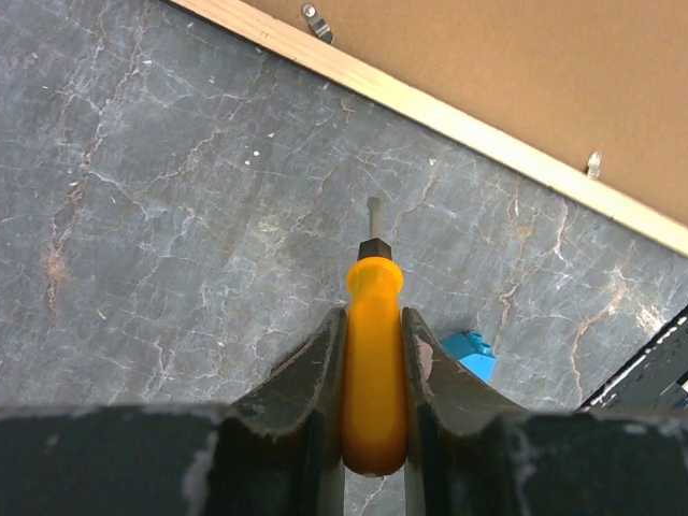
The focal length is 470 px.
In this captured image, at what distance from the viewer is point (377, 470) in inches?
3.75

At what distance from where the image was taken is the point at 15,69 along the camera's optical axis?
255 mm

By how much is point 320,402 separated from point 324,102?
0.221m

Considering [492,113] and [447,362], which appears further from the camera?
[492,113]

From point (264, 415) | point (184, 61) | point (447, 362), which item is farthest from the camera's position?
point (184, 61)

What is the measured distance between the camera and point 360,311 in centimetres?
13.5

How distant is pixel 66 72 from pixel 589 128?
296mm

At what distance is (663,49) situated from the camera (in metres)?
0.260

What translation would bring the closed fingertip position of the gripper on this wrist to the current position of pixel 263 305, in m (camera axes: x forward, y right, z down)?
(0.149, -0.060, 0.011)

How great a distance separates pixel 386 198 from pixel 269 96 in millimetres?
89

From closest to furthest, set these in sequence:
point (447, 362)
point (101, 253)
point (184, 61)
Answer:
point (447, 362)
point (184, 61)
point (101, 253)

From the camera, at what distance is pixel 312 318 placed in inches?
11.89

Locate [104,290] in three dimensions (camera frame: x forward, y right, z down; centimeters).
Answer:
(28.9, -14.2, 2.0)

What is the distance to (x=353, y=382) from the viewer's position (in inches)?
4.23

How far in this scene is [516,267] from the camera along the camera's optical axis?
30.2cm

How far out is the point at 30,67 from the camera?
25.5 cm

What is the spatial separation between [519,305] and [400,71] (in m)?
0.171

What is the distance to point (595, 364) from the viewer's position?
0.326 metres

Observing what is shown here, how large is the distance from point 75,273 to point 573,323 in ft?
1.059

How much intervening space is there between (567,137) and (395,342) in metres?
0.214

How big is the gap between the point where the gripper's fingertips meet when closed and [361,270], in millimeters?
17

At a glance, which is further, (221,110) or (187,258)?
(187,258)

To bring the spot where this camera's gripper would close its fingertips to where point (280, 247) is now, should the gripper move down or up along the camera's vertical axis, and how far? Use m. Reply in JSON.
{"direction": "up", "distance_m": 0.025}

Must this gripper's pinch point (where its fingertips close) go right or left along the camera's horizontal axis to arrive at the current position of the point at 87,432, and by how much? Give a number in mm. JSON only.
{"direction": "left", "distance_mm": 29}

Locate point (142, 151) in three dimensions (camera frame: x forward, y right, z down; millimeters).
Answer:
(269, -112, -60)

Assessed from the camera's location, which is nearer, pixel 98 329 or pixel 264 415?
pixel 264 415

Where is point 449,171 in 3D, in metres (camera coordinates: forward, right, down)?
(0.282, 0.065, -0.053)
